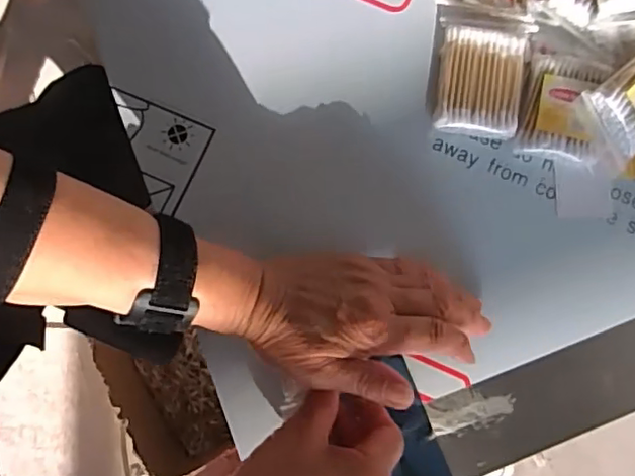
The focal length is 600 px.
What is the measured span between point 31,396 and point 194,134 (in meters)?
0.594

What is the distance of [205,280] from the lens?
335mm

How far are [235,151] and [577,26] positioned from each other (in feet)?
0.860

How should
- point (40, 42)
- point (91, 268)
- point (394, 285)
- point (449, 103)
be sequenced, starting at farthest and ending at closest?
1. point (40, 42)
2. point (449, 103)
3. point (394, 285)
4. point (91, 268)

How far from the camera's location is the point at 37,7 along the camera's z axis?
0.922 m

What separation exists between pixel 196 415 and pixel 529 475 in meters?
0.463

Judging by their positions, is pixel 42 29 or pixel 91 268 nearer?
pixel 91 268

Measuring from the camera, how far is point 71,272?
0.967 ft

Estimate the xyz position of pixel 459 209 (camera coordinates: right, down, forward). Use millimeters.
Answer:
(102, -20, 427)

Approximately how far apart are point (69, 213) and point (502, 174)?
28.9 cm

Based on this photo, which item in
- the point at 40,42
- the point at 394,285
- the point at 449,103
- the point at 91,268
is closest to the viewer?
the point at 91,268

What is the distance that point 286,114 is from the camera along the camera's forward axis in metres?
0.433

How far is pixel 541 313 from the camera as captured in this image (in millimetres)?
413

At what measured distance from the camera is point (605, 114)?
0.402 meters

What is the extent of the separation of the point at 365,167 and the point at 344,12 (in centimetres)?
11.9

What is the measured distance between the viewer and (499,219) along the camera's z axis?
425 millimetres

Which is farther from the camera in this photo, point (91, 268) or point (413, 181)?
point (413, 181)

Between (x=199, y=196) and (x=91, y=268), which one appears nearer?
(x=91, y=268)

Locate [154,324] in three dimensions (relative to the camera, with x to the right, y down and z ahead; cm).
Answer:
(-9.0, 4.8, 33.0)

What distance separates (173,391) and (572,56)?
63.6 cm

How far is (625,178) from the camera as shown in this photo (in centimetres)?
42.2

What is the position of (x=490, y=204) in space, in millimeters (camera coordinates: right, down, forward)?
(124, -24, 427)

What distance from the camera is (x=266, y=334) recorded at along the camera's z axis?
346 millimetres
